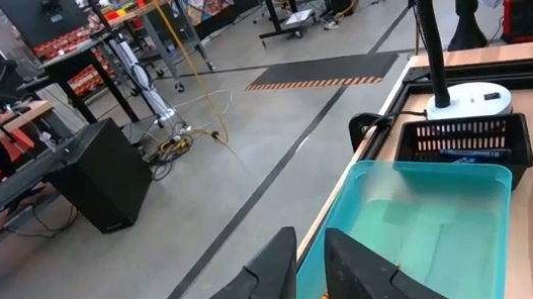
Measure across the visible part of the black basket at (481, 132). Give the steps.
Real size: about 17.2 cm
Opposite edges: (404, 124), (532, 154)
Size in pixels = sqrt((532 - 404)^2 + (154 - 124)^2) = 131 px
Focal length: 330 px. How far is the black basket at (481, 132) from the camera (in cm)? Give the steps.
Depth = focal length * real size / size in pixels = 330 * 17.2 / 131 = 43.3 cm
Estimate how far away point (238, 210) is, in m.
1.968
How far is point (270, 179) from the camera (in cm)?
208.2
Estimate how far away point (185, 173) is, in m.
2.531
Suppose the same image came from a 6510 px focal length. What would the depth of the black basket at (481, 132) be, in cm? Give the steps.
Depth = focal length * real size / size in pixels = 6510 * 17.2 / 131 = 854.7 cm
